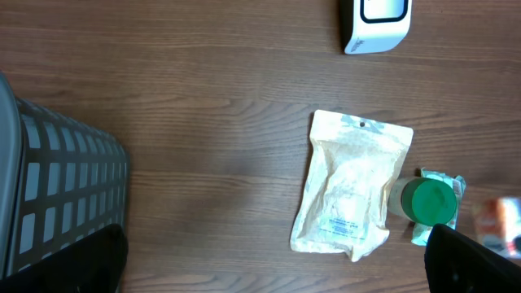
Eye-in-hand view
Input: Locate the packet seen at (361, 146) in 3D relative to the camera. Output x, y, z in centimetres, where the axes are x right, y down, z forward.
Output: (15.8, -0.2, 41.9)
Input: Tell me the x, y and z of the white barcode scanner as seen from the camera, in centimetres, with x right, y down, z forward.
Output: (16.7, -18.7, 38.5)
